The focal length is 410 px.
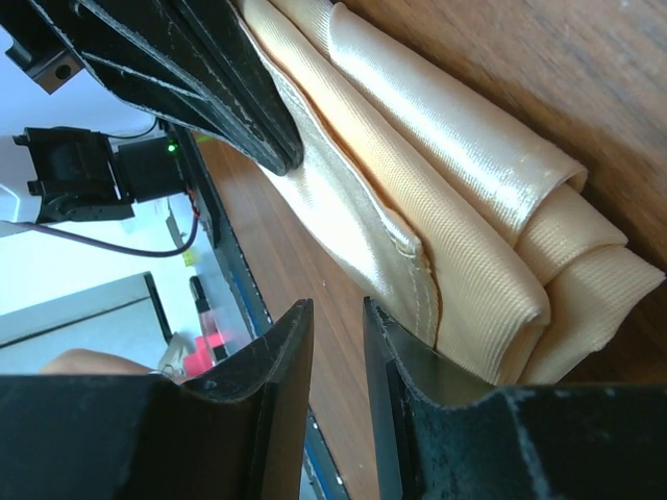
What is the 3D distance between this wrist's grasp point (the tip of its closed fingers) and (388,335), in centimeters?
4.7

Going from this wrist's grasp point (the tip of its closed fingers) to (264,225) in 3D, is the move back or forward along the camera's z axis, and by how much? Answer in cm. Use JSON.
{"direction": "forward", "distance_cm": 11.5}

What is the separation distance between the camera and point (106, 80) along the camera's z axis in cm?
15.5

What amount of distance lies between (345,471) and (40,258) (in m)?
2.528

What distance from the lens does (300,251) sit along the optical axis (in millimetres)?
215

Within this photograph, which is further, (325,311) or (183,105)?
(325,311)

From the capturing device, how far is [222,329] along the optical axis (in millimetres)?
757

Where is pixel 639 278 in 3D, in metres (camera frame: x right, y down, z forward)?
(0.046, 0.003, 0.062)

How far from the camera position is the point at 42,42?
5.81 inches

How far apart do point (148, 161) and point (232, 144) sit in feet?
1.006

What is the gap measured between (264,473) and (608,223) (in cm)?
6.8

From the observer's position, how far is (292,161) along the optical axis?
151 millimetres

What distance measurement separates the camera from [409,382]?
0.074 metres

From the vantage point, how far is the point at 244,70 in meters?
0.132

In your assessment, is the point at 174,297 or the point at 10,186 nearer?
the point at 10,186

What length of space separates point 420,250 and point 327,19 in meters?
0.070

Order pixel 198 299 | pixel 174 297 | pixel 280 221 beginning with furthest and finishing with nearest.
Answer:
pixel 174 297 → pixel 198 299 → pixel 280 221

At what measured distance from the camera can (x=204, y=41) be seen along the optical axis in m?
0.125

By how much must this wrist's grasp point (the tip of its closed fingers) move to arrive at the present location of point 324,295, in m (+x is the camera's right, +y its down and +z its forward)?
(-0.007, 0.001, 0.052)

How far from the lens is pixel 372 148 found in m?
0.098

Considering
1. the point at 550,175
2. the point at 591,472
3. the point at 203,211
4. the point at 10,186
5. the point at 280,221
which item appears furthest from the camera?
the point at 203,211

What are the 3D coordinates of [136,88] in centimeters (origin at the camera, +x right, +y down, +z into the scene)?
(-8.1, -6.7, 16.0)

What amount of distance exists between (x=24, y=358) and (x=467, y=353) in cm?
292.3

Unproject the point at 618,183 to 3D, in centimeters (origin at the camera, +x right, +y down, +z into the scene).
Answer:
(4.2, -1.1, 6.2)

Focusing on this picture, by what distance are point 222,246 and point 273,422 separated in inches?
14.98

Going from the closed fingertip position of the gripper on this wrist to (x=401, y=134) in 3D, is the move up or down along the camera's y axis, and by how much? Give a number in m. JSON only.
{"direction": "up", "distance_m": 0.046}
